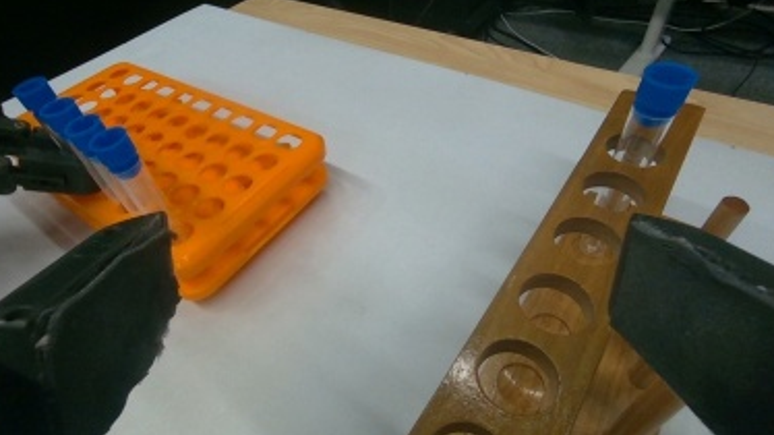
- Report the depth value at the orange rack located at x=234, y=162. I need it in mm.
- About 279 millimeters
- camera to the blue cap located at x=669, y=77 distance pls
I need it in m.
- About 0.157 meters
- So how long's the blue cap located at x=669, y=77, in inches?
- About 0.8 inches
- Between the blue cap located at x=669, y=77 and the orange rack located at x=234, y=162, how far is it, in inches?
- About 8.7 inches
